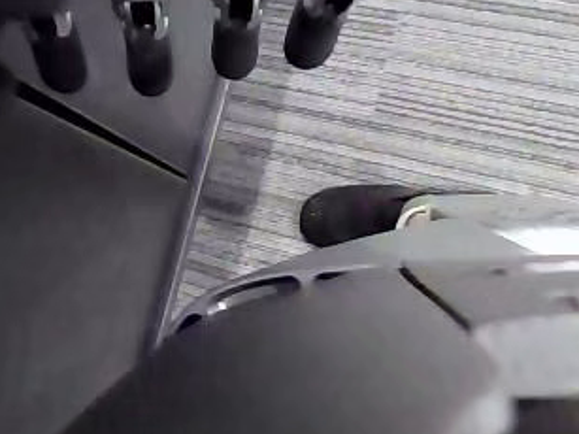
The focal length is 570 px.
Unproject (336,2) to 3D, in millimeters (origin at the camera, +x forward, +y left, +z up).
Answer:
(158, -12, 58)

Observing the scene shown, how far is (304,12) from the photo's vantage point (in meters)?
0.168

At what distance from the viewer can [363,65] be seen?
64.3 cm

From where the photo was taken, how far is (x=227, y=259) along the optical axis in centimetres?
65.2

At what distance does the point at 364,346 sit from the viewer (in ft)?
0.345

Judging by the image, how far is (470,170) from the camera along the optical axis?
64.3cm

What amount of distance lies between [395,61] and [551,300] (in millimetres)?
543

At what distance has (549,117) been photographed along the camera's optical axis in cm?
64.1

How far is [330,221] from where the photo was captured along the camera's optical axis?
49.9 centimetres

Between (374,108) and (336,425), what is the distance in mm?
582

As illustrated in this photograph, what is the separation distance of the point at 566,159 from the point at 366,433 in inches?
24.44

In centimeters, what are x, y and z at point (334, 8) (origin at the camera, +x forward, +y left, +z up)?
(16.2, -1.2, 5.8)

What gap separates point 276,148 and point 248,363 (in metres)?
0.557

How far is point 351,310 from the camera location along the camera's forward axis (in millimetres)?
119

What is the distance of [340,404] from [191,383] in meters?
0.023

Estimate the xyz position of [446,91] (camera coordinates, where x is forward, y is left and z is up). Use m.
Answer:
(0.641, -0.161, 0.133)

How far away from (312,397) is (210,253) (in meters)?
0.570

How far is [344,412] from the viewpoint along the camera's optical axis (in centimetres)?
8.9
